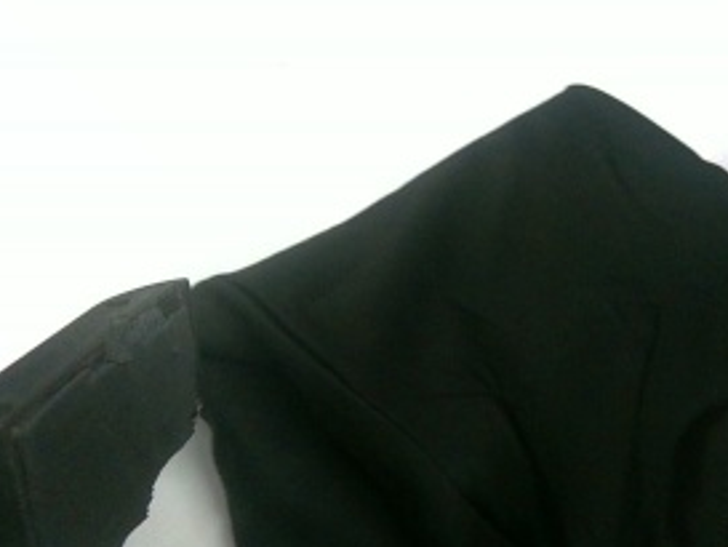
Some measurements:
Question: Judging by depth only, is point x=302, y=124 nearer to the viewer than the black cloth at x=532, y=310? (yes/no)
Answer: No

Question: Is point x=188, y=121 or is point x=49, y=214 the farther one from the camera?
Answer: Point x=188, y=121

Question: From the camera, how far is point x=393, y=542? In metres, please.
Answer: 0.127 metres

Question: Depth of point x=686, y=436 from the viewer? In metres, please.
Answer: 0.143 metres

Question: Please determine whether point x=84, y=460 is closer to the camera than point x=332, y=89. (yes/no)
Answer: Yes

